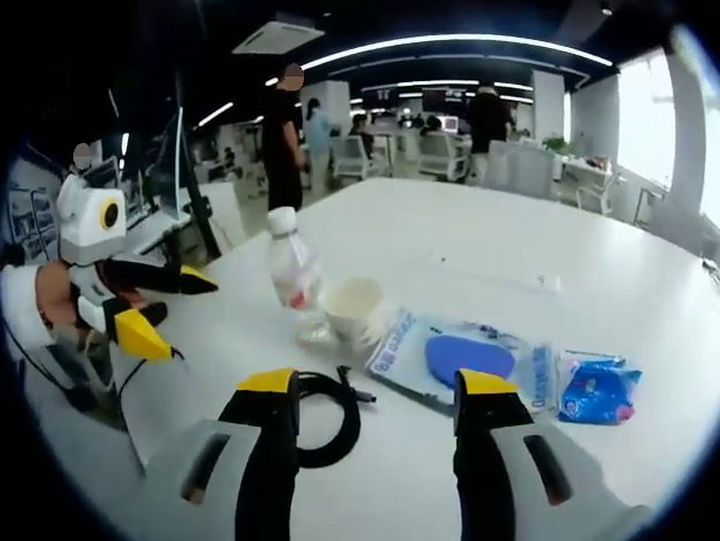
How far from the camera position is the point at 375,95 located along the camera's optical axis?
2789mm

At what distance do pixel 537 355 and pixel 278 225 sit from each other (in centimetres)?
32.7

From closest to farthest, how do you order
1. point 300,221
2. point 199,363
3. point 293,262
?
point 293,262, point 199,363, point 300,221

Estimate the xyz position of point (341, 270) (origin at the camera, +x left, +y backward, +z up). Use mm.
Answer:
(35, -453, 0)

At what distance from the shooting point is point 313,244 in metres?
0.558

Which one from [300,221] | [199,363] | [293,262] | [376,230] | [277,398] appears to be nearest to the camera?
[277,398]

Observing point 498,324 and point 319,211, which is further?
point 319,211

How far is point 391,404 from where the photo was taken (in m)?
0.228

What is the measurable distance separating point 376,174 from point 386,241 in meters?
2.680

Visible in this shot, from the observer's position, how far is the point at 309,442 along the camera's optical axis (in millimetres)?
197

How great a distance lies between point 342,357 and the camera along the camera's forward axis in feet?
0.948

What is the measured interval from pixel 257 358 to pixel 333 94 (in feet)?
18.048

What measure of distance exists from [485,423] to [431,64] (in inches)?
229.01

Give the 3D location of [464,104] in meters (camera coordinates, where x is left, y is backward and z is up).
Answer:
(-1.353, -2.416, 2.177)

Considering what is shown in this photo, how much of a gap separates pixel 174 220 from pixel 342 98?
533.1cm

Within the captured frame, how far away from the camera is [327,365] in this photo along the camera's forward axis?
11.05 inches

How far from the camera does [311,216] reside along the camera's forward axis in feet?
2.362

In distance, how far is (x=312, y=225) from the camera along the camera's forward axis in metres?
0.652

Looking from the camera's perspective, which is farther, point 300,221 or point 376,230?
point 300,221

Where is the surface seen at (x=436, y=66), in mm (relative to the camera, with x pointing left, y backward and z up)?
(-1557, -3583, 4306)

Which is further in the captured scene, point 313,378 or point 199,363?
point 199,363

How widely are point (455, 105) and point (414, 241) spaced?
3.079m

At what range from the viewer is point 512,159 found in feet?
3.794
